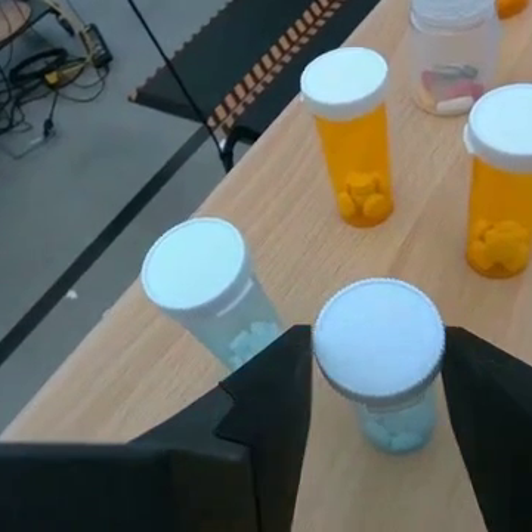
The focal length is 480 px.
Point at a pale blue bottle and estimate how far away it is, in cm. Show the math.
Position in the image: (380, 362)
Edge pixels: (318, 365), (441, 365)
Span in pixels = 441 - 318 = 123 px
True span ~ 2.5 cm
Distance = focal length * true span / span in pixels = 480 * 2.5 / 123 = 9.8 cm
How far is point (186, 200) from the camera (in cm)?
159.6
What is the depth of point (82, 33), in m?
2.16
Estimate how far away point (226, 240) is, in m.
0.11
